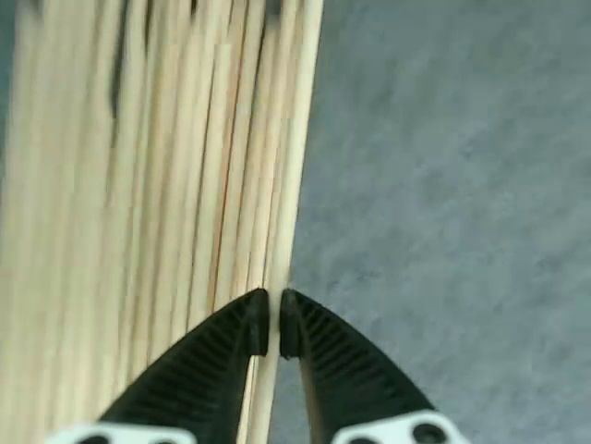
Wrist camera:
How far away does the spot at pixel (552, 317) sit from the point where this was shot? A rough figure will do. 17 centimetres.
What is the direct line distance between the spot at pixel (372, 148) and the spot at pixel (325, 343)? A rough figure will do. 8 centimetres.
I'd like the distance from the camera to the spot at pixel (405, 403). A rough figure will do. 8 centimetres.
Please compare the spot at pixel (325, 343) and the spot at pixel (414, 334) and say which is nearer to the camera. The spot at pixel (325, 343).
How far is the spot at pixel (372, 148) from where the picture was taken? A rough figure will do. 16 centimetres.
